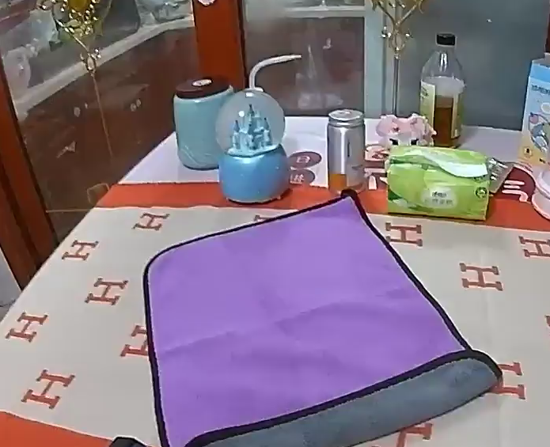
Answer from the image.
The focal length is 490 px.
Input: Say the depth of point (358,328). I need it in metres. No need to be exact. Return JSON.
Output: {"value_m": 0.46}
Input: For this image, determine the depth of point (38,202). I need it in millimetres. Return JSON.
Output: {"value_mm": 1354}
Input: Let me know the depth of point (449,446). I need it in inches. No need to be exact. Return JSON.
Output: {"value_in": 13}
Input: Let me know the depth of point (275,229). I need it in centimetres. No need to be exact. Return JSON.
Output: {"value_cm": 63}
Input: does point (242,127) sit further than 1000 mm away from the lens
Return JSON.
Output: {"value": false}
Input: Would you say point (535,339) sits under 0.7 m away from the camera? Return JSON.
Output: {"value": true}
